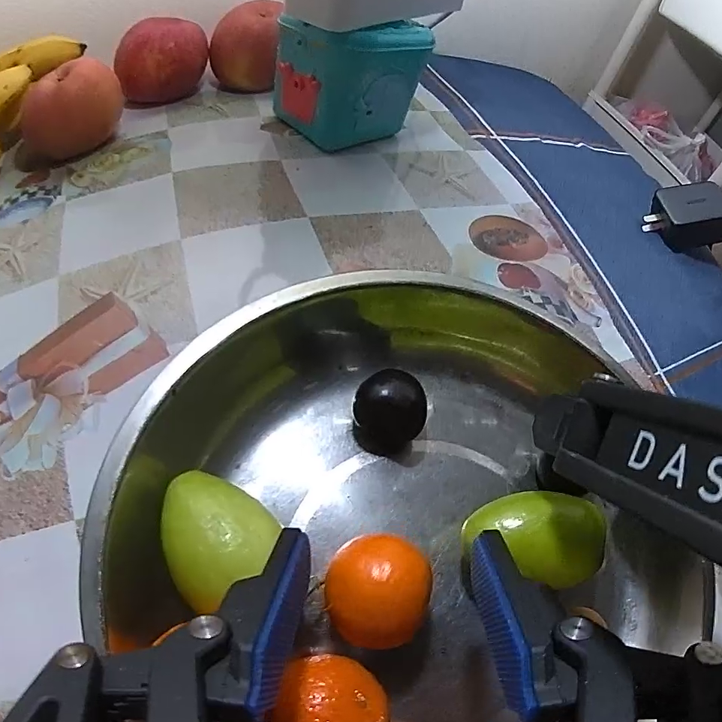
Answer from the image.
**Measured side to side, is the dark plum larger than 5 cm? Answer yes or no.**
No.

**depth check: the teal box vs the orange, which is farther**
teal box

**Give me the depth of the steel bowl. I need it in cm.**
16.0

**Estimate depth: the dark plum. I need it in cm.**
16.8

